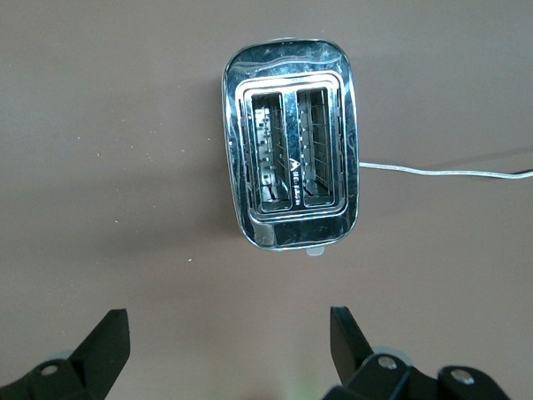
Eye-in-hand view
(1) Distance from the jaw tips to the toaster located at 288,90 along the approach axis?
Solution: Looks like 24.7cm.
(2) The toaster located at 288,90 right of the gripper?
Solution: yes
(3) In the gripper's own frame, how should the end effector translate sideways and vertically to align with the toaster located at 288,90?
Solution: The gripper should go 5.5cm to the right and 14.5cm up.
